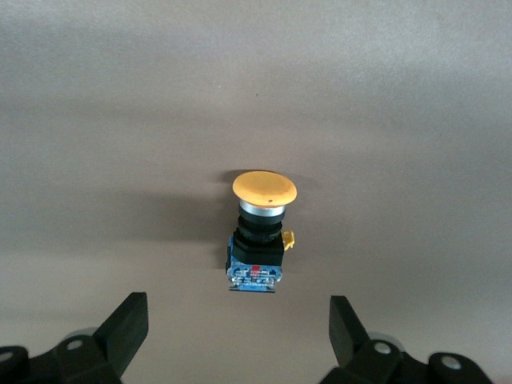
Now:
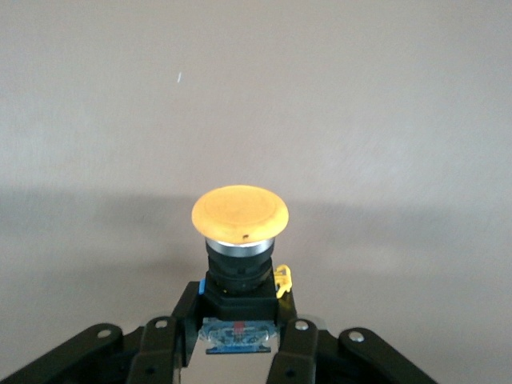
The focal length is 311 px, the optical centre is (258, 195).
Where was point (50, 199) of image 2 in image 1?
[147, 63]
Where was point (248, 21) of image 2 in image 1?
out of view
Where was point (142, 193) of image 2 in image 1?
[260, 61]
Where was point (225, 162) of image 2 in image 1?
[370, 23]
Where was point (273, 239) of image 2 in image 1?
moved
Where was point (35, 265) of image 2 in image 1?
[137, 143]
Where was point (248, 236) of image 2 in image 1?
moved
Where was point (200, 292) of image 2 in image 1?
on the gripper
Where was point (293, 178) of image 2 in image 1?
[451, 53]
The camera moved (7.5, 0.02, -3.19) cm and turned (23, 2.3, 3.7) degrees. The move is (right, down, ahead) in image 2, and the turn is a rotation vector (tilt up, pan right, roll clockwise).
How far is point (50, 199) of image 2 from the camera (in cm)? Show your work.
Same point in image 1: (147, 63)
Lens distortion: small
Without the rotation = (147, 63) rotated by (-23, -2.3, -3.7) degrees = (138, 201)
Shift in x = 138 - 50 = 88 px
Pixels from centre = 138 - 258 = -120 px
Depth = (focal length · move right - pixels from centre · move ahead) / shift = (311 · 7.5 - (-120) · (-3.19)) / 88 = (2332.5 - 382.8) / 88 = 1949.7 / 88 = 22.2 cm
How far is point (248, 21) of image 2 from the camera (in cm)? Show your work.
Same point in image 1: out of view, so can't triangulate
Depth by eye ≈ 22.5 cm
